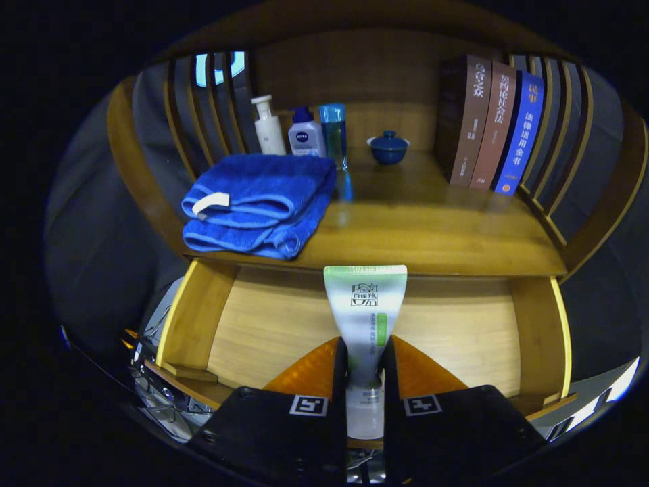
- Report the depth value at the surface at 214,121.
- 11.4 in.
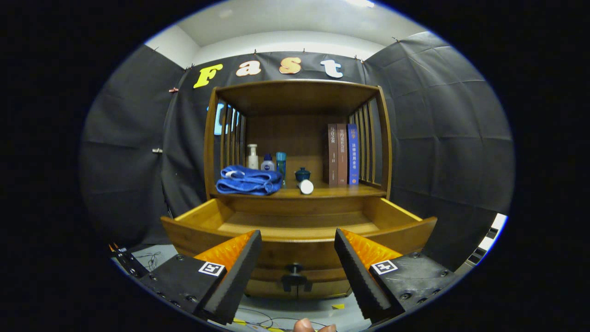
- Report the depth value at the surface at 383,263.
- 2.5 in.
